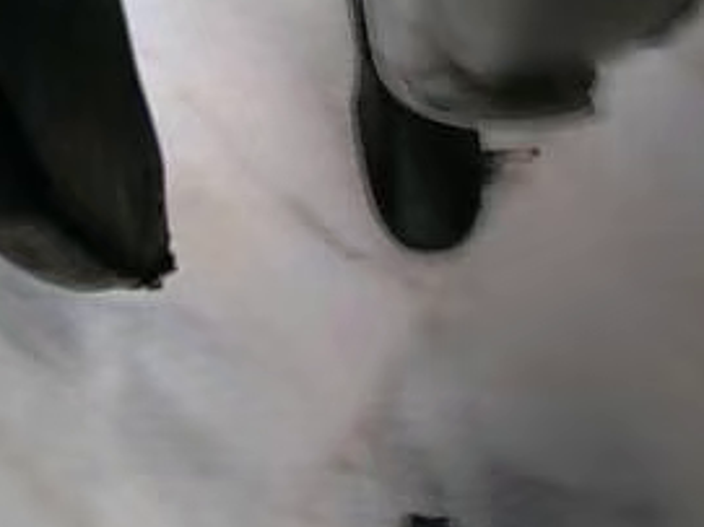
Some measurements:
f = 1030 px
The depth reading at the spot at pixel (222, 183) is 0.58 m.
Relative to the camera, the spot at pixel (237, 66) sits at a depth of 0.58 m.
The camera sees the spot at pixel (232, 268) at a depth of 0.57 m.
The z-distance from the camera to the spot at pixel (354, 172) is 0.57 m.
